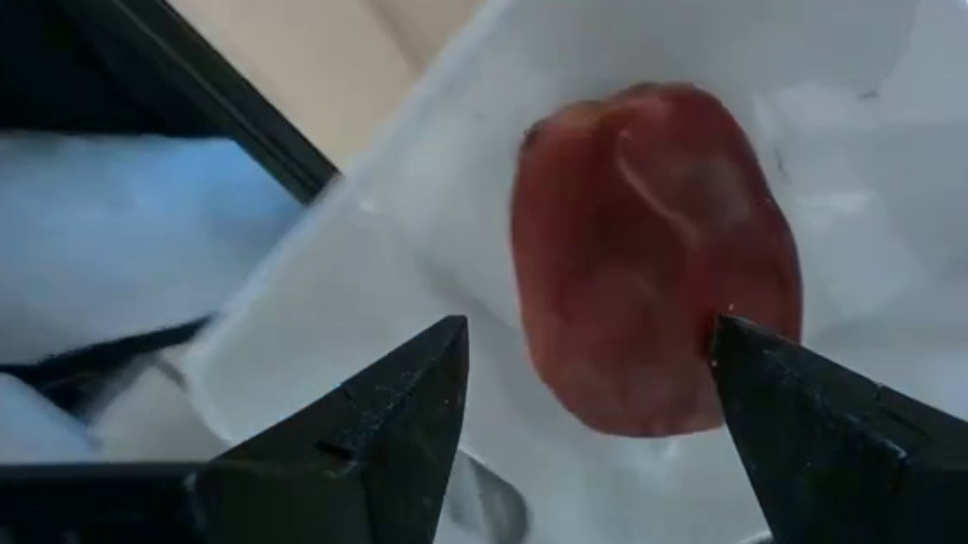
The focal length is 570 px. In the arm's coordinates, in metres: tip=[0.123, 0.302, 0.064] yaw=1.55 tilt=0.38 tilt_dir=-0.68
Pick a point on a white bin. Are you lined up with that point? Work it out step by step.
White bin: pixel (868, 44)
Going straight down, the gripper lands at: (616, 295)
Gap right in the image ~ 0.048 m
Gap up in the image ~ 0.041 m
Image right, in the arm's axes = (cos(yaw), sin(yaw)) = (cos(1.55), sin(1.55)) = (0.021, 1.000)
Image up, in the arm's axes = (-sin(yaw), cos(yaw)) = (-1.000, 0.021)
Move = gap right * image right + gap up * image up = 0.048 * (0.021, 1.000) + 0.041 * (-1.000, 0.021) = (-0.040, 0.049) m
New position = tip + move = (0.123, 0.302) + (-0.040, 0.049) = (0.083, 0.351) m
Distance to move = sqrt((-0.040)**2 + 0.049**2) = 0.063 m
Lined up (within 0.02 m)? 0.063 >= 0.02, so no
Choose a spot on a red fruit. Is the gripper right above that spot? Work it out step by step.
Red fruit: pixel (656, 252)
Going straight down, the gripper lands at: (616, 295)
Gap right in the image ~ 0.007 m
Gap up in the image ~ 0.010 m
Image right, in the arm's axes = (cos(yaw), sin(yaw)) = (cos(1.55), sin(1.55)) = (0.021, 1.000)
Image up, in the arm's axes = (-sin(yaw), cos(yaw)) = (-1.000, 0.021)
Move = gap right * image right + gap up * image up = 0.007 * (0.021, 1.000) + 0.010 * (-1.000, 0.021) = (-0.010, 0.007) m
New position = tip + move = (0.123, 0.302) + (-0.010, 0.007) = (0.113, 0.309) m
Distance to move = sqrt((-0.010)**2 + 0.007**2) = 0.012 m
Lined up (within 0.02 m)? 0.012 < 0.02, so yes
